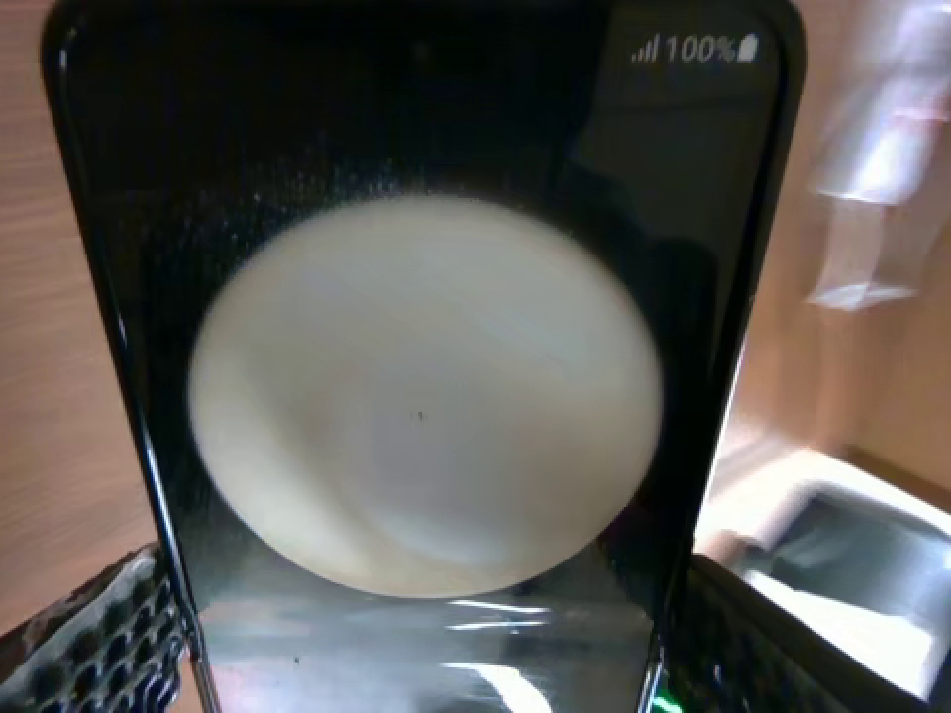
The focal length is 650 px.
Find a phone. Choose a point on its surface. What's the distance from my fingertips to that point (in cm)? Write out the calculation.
Where the fingertips would meet: pixel (430, 585), depth ~ 9.5 cm
Phone: pixel (252, 111), depth ~ 6.3 cm
Ahead = object depth - fingertip depth = 6.3 - 9.5 = -3.2 cm
Right of the fingertips ~ -1.7 cm
Down from the fingertips ~ -5.8 cm
Distance = sqrt(ahead**2 + right**2 + down**2) = sqrt((-3.2)**2 + (-1.7)**2 + (-5.8)**2) = 6.8 cm
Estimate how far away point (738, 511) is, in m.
0.61
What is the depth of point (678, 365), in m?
0.07
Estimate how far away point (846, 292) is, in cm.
59.6
